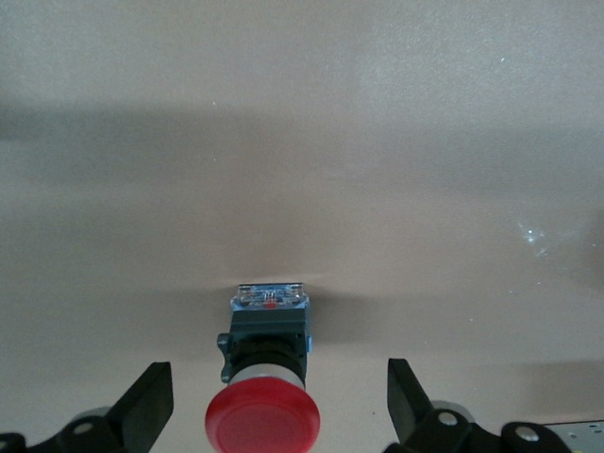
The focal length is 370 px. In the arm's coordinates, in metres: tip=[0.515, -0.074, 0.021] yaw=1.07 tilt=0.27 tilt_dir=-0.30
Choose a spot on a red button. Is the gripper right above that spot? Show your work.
Red button: pixel (263, 415)
Going straight down, the gripper lands at: (281, 325)
Offset right in the picture ≈ -0.005 m
Offset up in the picture ≈ 0.018 m (measured in the arm's xy plane; from this camera angle, the point appears below the landing spot)
Picture right, in the arm's axes = (cos(yaw), sin(yaw)) = (cos(1.07), sin(1.07)) = (0.480, 0.877)
Picture up, in the arm's axes = (-sin(yaw), cos(yaw)) = (-0.877, 0.480)
Move = offset right · picture right + offset up · picture up = -0.005 · (0.480, 0.877) + 0.018 · (-0.877, 0.480) = (-0.018, 0.004) m
New position = tip + move = (0.515, -0.074) + (-0.018, 0.004) = (0.497, -0.070) m
Distance to move = √((-0.018)² + 0.004²) = 0.018 m
Lined up (within 0.02 m)? 0.018 < 0.02, so yes
